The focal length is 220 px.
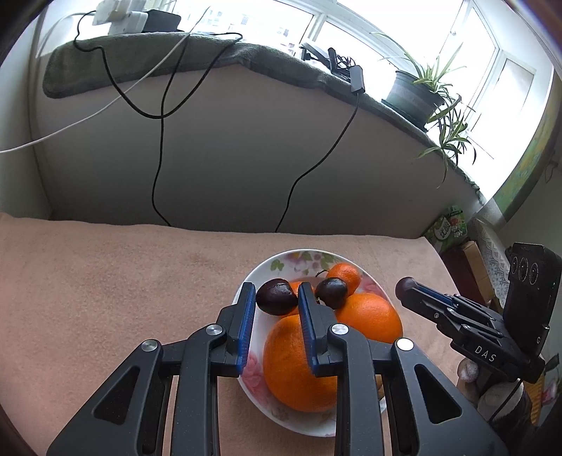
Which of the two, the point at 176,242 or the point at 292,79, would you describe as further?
the point at 292,79

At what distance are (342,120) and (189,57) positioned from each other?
0.827ft

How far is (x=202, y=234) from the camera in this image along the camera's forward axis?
22.5cm

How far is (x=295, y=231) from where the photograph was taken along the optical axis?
493mm

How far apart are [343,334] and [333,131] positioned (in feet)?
1.081

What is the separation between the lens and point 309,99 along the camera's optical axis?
271mm

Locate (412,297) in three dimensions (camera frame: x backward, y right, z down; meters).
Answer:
(-0.158, 0.120, 0.056)

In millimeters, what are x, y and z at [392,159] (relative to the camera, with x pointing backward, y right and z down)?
(-403, 249, -161)

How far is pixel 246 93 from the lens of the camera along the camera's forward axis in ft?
0.796

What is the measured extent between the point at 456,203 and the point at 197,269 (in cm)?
92.9

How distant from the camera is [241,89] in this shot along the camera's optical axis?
0.236m

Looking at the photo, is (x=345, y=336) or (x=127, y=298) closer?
(x=345, y=336)

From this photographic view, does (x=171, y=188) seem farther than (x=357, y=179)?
No

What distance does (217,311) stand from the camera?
17.4 cm

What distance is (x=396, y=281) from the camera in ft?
0.939

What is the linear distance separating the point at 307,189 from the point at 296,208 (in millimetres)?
49

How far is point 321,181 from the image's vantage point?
39.8 centimetres

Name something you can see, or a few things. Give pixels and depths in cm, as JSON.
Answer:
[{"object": "loose dark fruit", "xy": [331, 293], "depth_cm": 16.6}, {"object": "large orange", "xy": [299, 365], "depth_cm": 10.4}, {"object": "small tangerine", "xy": [346, 277], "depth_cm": 18.5}]
